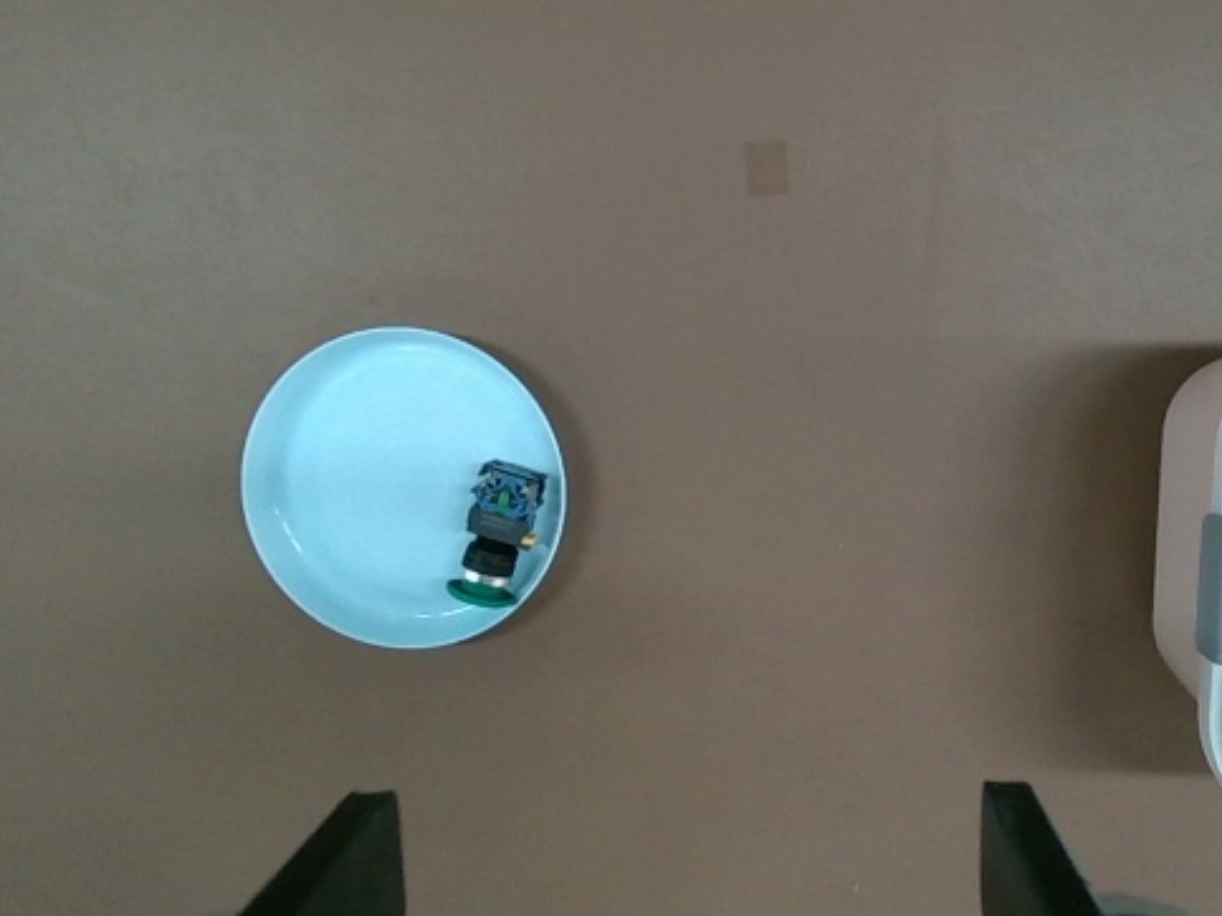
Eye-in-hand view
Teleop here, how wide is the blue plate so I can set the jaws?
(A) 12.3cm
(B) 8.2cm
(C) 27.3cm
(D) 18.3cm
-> D
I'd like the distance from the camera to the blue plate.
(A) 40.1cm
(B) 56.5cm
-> B
